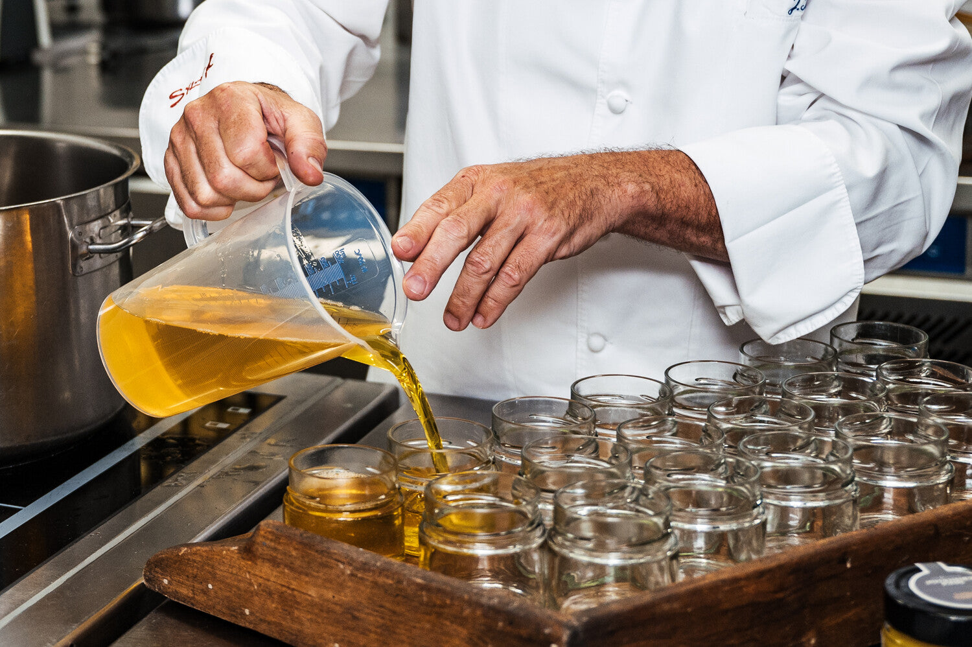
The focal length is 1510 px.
- The plastic measuring jug at (x=256, y=301) or the empty glass jar at (x=608, y=543): which one is farther away from the camera?
- the plastic measuring jug
- How wide does the hand have to open to take the jar filled with yellow liquid at (x=435, y=462), in centimeters?
- about 6.7 cm
- will need to grip the empty glass jar at (x=608, y=543), how wide is it
Measure in centimeters.
- about 7.1 cm
- real length of the plastic measuring jug at (x=256, y=301), in centimeters?
- about 20.4 cm
